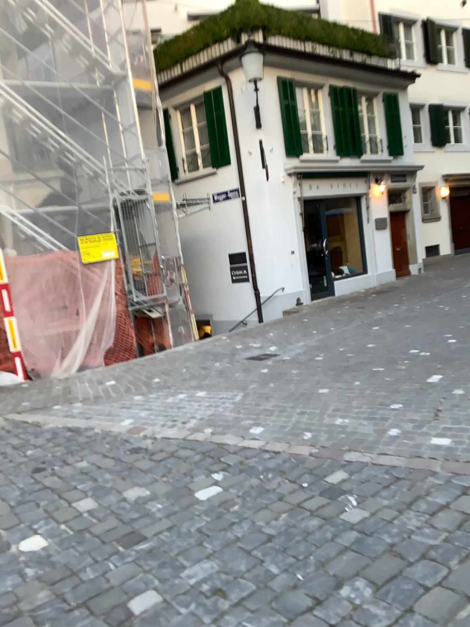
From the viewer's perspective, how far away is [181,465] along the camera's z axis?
3.65 meters

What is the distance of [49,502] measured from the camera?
331 centimetres

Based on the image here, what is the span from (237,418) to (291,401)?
57 centimetres

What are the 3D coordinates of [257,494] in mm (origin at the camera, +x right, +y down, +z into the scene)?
(136, 1107, 3041)

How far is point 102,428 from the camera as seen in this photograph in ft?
15.5

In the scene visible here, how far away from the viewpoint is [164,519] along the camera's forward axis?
290 centimetres

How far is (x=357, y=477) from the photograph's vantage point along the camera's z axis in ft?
10.1

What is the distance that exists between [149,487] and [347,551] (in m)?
1.46

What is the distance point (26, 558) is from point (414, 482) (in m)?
2.12

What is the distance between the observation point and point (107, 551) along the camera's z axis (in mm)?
2627

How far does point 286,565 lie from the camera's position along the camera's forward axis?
230cm

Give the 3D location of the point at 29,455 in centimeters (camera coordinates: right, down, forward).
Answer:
(-167, 122, 422)

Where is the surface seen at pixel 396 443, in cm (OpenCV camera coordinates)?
(110, 92, 349)

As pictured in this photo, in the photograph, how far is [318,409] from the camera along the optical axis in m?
4.48

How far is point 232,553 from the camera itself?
96.6 inches
